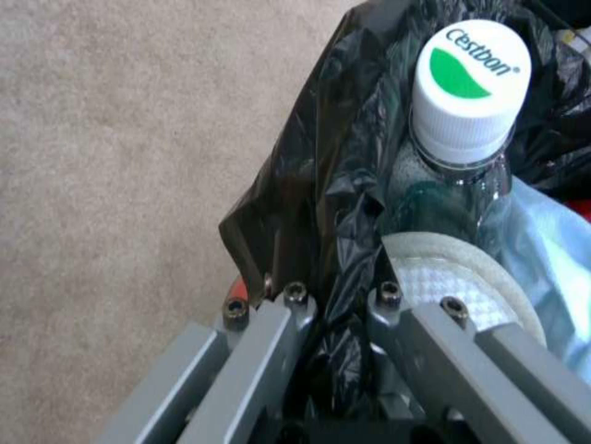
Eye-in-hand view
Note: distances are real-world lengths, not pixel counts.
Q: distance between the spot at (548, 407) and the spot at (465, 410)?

about 1.6 cm

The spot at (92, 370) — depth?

about 35.5 cm

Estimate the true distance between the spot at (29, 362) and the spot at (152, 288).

about 13.7 cm

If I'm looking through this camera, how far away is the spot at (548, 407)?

about 6.1 cm

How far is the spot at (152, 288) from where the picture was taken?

about 41.3 cm

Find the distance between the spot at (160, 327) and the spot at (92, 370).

about 8.3 cm

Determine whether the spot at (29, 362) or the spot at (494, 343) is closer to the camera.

the spot at (494, 343)

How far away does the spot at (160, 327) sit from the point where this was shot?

about 40.6 cm

